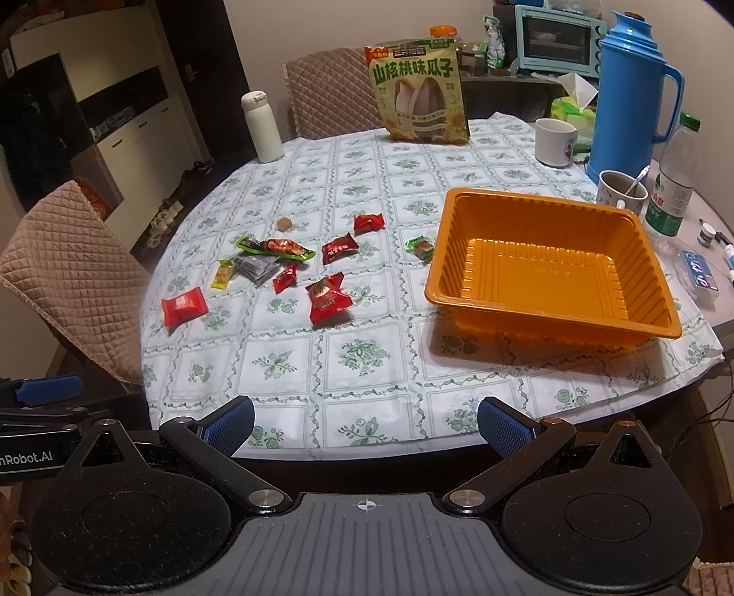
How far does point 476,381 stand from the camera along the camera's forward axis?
31.8 centimetres

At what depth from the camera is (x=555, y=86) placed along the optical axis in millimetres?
999

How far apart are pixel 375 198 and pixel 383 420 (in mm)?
390

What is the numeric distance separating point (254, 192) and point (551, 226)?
570 mm

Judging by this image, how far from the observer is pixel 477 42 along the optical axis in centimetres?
111.9

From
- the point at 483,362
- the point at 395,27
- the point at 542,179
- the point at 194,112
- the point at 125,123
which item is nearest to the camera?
the point at 483,362

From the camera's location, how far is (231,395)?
348 millimetres

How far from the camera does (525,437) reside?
0.090 metres

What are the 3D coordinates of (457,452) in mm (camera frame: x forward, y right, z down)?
(290, 84, 123)

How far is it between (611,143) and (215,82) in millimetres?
3268

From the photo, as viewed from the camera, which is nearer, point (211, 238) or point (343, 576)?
point (343, 576)

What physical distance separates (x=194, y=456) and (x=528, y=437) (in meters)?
0.090

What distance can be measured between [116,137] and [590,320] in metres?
2.788

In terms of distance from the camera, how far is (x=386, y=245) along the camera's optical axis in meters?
0.471

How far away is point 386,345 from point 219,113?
3.328 meters

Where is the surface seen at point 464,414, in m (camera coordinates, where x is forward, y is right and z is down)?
(0.300, 0.092, 0.090)

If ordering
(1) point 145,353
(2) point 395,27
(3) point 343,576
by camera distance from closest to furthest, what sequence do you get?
(3) point 343,576
(1) point 145,353
(2) point 395,27

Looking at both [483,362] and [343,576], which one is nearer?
[343,576]

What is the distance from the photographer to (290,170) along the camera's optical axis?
0.706 meters

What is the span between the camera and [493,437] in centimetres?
11.3

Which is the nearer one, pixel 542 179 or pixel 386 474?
pixel 386 474

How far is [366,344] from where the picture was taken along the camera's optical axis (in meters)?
0.370

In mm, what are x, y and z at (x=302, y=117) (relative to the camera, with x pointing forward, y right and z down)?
(1248, -265, -838)
